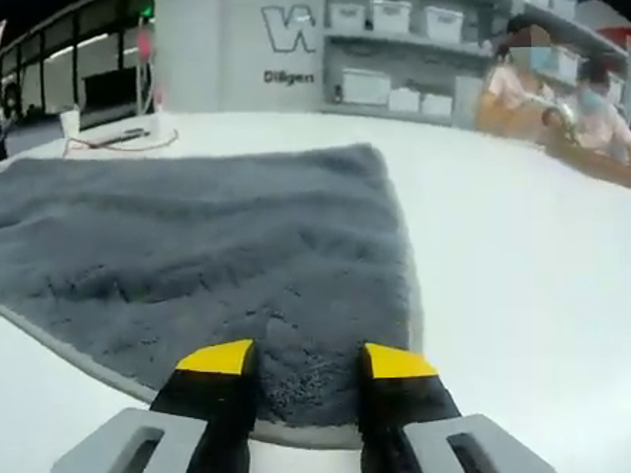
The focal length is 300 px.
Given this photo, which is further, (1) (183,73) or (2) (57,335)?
(1) (183,73)

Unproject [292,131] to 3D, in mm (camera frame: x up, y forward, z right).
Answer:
(229, 632, -49)

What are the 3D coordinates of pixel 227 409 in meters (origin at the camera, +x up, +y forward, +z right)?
(-0.046, 0.068, -0.022)

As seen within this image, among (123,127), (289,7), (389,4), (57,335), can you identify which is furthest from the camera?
(289,7)

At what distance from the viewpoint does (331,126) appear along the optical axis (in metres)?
0.73

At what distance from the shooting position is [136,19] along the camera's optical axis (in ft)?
8.28

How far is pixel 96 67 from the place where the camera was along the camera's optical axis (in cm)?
283.8

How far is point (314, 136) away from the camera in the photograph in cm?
58.5

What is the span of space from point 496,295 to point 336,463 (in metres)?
0.14

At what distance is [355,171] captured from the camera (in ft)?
1.08

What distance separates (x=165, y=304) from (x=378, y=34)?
2148 millimetres

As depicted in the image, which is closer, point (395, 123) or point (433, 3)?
point (395, 123)

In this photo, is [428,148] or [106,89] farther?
[106,89]

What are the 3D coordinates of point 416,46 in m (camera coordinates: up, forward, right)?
(1.637, 2.158, 0.919)

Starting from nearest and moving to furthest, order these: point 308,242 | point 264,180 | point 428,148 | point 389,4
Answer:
point 308,242 → point 264,180 → point 428,148 → point 389,4

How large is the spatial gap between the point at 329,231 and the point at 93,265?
163 mm

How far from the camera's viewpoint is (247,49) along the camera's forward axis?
7.603ft

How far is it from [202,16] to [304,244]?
9.296 feet

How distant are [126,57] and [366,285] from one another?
4238 mm

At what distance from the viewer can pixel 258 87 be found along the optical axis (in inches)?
98.16

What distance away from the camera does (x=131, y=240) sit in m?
0.19

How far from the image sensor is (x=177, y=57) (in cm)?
220.3

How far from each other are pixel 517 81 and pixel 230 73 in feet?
7.91
